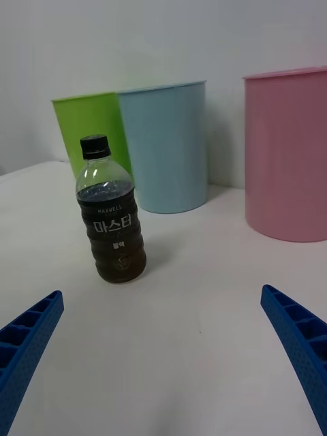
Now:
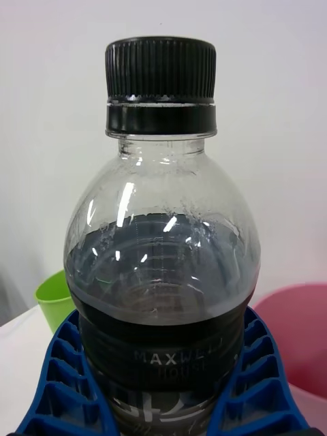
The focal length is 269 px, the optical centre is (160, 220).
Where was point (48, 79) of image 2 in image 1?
out of view
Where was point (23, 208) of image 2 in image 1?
[22, 60]
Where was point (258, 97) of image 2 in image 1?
out of view
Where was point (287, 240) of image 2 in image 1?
[283, 38]
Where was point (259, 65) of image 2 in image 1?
out of view
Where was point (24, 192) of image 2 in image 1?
[25, 37]
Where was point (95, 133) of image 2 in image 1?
out of view
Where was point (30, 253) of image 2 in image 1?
[25, 117]
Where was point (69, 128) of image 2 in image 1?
out of view
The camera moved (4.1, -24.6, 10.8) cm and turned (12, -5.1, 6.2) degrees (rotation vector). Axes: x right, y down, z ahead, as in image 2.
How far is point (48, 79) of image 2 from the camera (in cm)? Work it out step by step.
Match in image 1: out of view, so can't triangulate
Estimated depth ~ 55.8 cm
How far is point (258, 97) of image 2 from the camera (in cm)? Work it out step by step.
Match in image 1: out of view, so can't triangulate
Estimated depth ~ 31.2 cm
